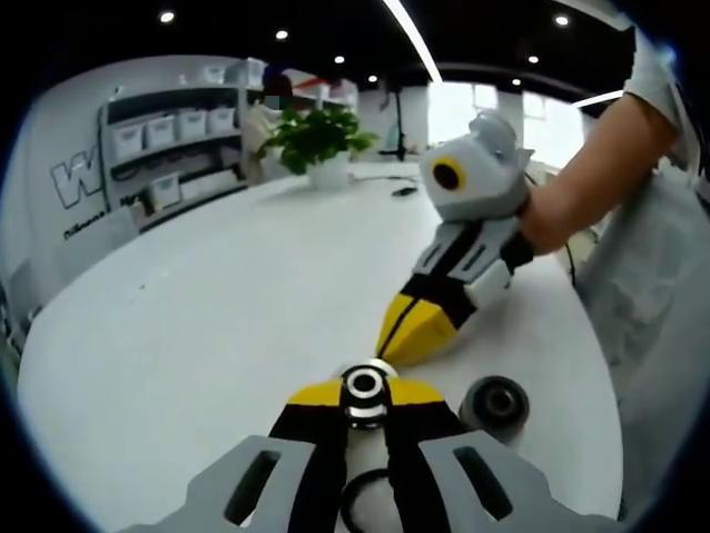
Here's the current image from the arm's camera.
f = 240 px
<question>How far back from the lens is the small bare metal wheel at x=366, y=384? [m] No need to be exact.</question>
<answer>0.12 m</answer>
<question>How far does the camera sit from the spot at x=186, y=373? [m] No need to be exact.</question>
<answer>0.14 m</answer>
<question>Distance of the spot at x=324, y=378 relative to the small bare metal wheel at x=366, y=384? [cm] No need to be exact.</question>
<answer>4 cm</answer>
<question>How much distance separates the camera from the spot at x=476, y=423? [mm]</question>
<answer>91 mm</answer>
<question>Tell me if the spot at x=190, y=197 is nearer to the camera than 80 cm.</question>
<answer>no</answer>
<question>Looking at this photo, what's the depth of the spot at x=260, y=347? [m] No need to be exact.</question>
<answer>0.17 m</answer>
